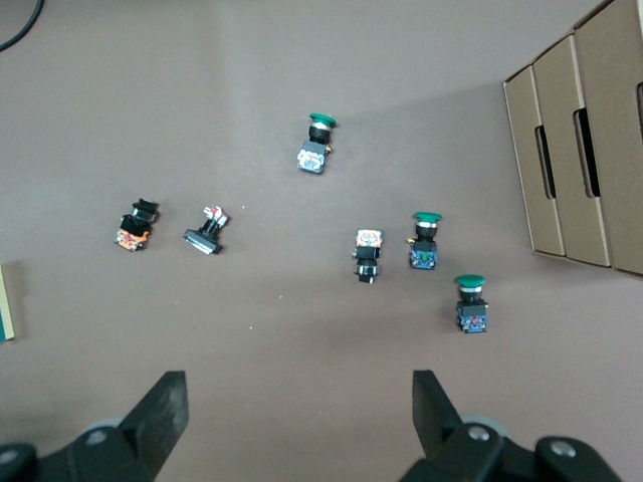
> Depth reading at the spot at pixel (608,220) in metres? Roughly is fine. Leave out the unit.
0.38
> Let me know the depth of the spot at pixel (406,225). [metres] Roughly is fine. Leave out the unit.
0.56
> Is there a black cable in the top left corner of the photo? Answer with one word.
Yes
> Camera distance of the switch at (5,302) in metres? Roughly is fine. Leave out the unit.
0.61
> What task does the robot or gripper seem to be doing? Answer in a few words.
Picking up or sorting small electronic parts
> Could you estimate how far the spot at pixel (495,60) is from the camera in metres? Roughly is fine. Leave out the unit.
0.53
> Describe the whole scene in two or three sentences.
Six small electronic parts, which look like switches or buttons, are scattered across a plain grey-brown surface, and three of them have green tops. A tan box-like object with dark slots sits at the upper right, and part of a pale object with a teal area shows at the left edge. Two black gripper fingers reach in from the bottom of the view.
